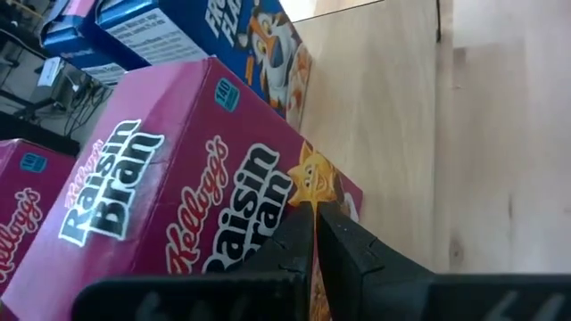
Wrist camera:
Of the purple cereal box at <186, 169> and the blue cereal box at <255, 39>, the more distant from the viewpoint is the blue cereal box.
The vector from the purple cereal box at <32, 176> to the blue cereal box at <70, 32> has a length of 69 mm.
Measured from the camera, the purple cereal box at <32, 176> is 118 mm away.
